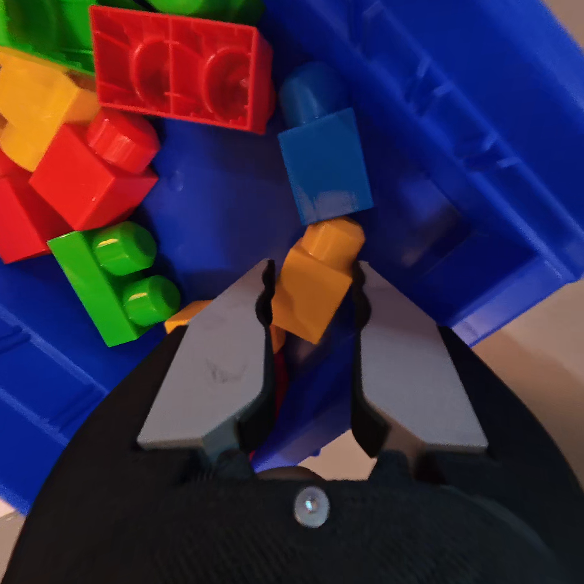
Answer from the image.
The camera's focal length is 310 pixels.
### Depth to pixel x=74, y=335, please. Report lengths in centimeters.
18.2

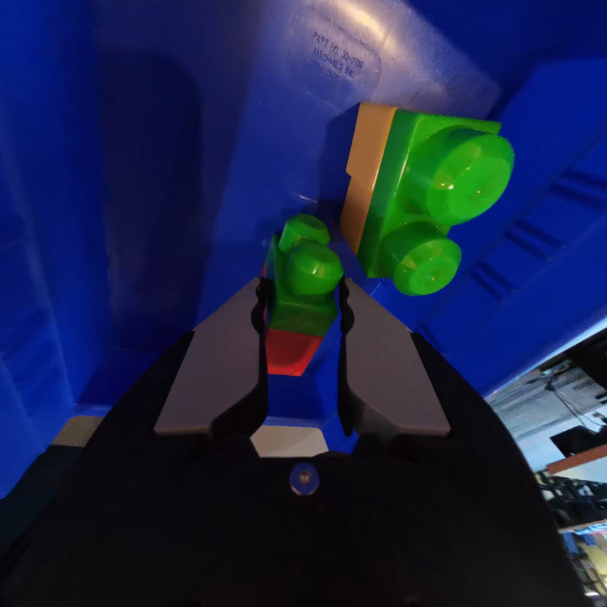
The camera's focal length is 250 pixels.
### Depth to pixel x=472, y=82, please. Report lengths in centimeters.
12.5

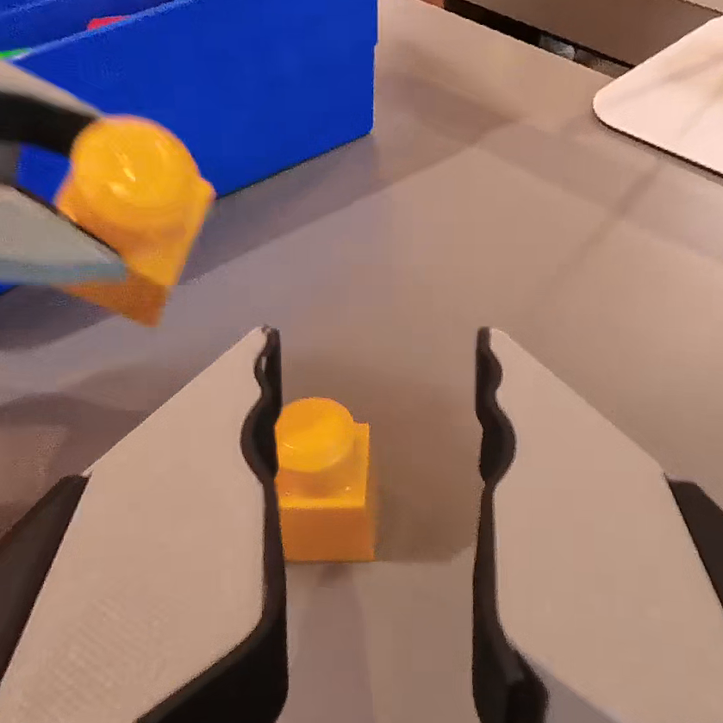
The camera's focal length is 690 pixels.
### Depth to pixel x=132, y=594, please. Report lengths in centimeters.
7.5

